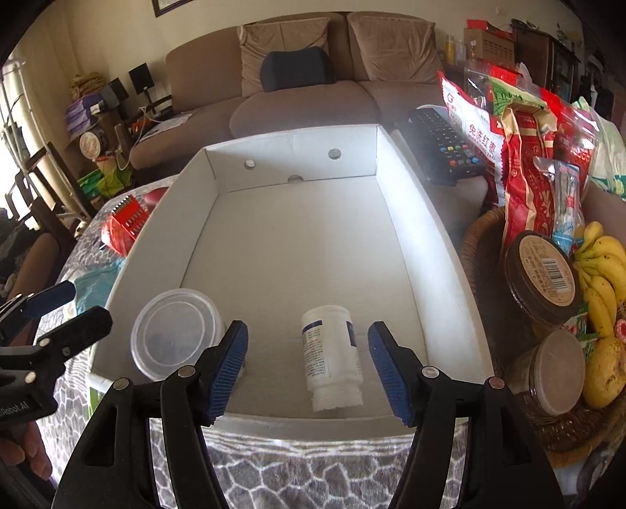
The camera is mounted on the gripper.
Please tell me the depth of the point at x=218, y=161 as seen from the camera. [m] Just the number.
0.380
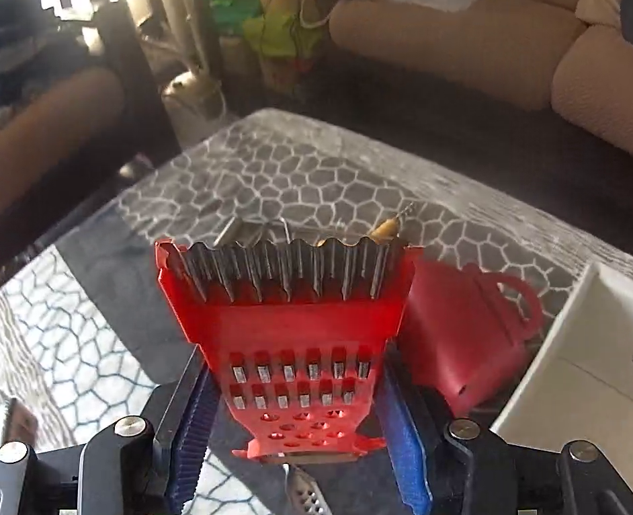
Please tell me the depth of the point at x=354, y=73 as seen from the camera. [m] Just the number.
1.024
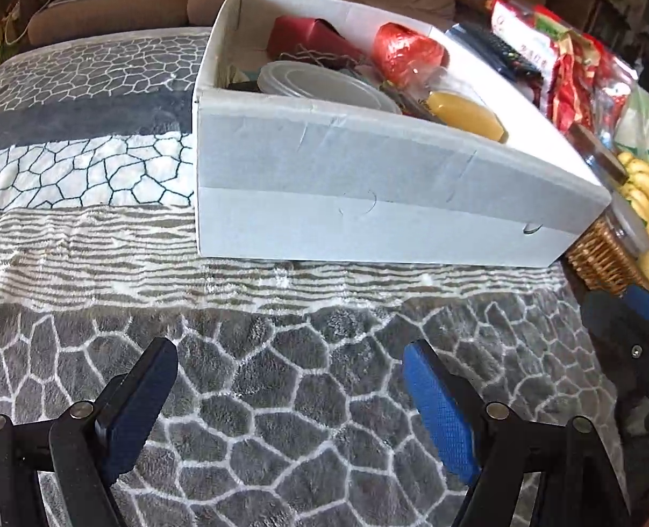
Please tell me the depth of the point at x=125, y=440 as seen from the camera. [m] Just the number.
0.064
